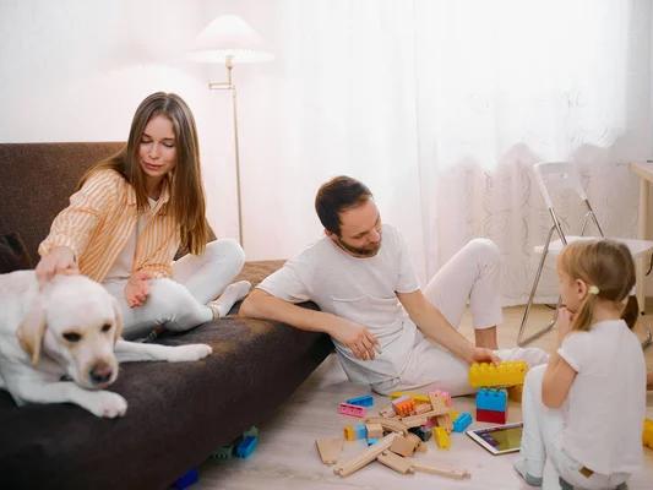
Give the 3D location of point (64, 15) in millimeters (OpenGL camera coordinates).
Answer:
(-1030, 903, -2713)

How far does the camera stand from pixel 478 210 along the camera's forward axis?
11.7 feet

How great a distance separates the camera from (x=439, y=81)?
348 centimetres

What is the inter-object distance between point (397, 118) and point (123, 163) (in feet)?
6.07

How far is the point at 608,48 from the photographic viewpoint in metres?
3.31

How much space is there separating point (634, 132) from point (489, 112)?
2.25ft

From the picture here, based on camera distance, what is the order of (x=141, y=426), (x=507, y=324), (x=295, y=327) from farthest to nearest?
(x=507, y=324)
(x=295, y=327)
(x=141, y=426)

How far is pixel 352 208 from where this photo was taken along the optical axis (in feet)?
6.77

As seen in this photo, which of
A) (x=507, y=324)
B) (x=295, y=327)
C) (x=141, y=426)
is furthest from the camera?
(x=507, y=324)

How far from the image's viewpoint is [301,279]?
7.33ft

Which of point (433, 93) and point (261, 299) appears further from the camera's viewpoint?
point (433, 93)

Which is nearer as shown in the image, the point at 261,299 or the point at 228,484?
the point at 228,484

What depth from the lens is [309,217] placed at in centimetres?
374

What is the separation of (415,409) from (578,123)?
1.92m

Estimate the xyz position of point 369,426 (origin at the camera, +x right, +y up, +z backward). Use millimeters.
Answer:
(126, -535, -2039)

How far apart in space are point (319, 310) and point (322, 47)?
1.73 metres

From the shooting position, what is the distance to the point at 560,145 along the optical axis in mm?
3412

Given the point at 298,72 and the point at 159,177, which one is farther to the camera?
the point at 298,72

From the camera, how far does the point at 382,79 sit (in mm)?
3545

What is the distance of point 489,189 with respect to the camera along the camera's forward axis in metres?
3.51

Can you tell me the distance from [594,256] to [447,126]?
6.64 ft

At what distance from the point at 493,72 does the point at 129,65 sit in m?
1.74

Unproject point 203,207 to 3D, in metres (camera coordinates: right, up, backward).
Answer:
(-0.38, 0.12, -2.15)
